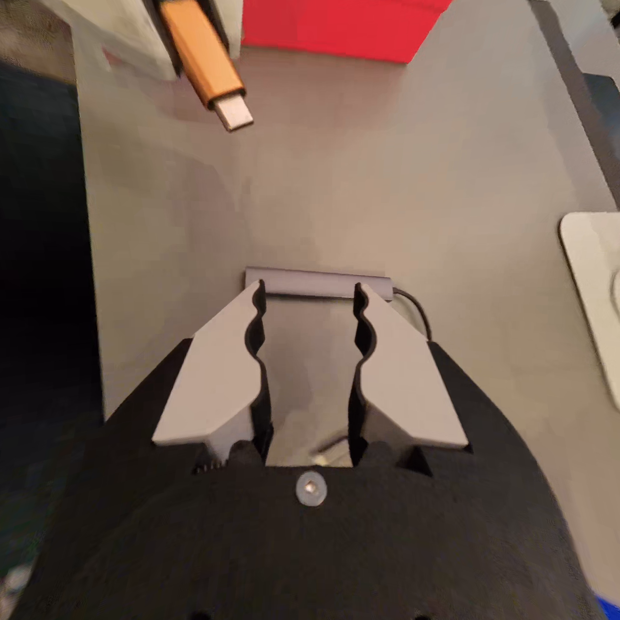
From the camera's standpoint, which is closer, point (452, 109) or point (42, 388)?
point (42, 388)

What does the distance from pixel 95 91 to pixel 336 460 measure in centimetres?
33.6

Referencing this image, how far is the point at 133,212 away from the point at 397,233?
21.9cm

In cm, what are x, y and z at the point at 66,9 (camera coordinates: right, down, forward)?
(-5.4, -6.7, 5.8)

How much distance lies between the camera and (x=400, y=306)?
0.230 metres

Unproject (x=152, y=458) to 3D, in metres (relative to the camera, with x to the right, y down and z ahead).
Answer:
(-0.035, 0.033, 0.058)

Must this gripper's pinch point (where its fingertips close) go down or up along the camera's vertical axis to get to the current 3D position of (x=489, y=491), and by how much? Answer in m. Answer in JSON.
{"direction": "down", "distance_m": 0.052}

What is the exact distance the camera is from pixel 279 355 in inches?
7.70

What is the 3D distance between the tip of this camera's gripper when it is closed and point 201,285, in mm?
89

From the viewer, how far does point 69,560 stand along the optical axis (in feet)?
0.143

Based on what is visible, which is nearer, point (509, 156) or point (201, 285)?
point (201, 285)

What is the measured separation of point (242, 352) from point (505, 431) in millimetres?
76

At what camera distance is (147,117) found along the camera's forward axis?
20.8cm

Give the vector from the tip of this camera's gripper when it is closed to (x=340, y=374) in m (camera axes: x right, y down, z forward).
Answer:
(0.024, 0.065, 0.052)

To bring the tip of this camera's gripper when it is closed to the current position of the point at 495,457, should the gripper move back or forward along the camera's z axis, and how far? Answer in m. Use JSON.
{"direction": "back", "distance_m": 0.093}

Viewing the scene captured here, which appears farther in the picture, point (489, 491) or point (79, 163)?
point (79, 163)

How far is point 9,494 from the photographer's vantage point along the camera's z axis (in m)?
0.180

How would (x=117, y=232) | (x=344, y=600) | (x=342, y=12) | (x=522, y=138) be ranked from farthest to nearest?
(x=522, y=138) → (x=342, y=12) → (x=117, y=232) → (x=344, y=600)

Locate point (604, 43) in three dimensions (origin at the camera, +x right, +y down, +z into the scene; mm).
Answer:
(471, -427, 416)

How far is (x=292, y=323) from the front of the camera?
203mm

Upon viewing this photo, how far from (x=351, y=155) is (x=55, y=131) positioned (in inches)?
10.40

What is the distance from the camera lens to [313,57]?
0.263 meters

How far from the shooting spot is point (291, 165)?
0.231 m

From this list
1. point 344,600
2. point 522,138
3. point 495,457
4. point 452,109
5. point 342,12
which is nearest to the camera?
point 344,600

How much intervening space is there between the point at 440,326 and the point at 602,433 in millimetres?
201

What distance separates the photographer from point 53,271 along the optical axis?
249 millimetres

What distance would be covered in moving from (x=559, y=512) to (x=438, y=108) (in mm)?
371
